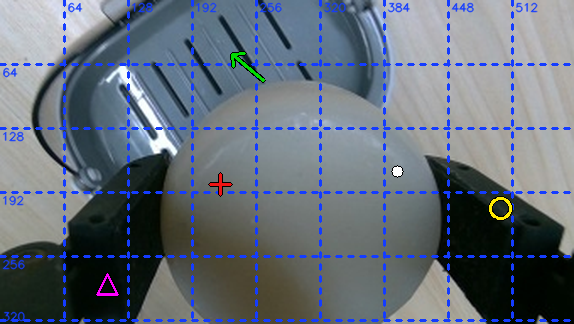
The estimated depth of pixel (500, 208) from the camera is 7.4 cm.
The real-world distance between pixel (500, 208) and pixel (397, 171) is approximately 2.0 cm.
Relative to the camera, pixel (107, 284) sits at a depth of 6.6 cm.
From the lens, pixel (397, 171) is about 7.8 cm away.
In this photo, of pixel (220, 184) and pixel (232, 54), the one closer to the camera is pixel (220, 184).
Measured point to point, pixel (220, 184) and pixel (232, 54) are 9.1 cm apart.
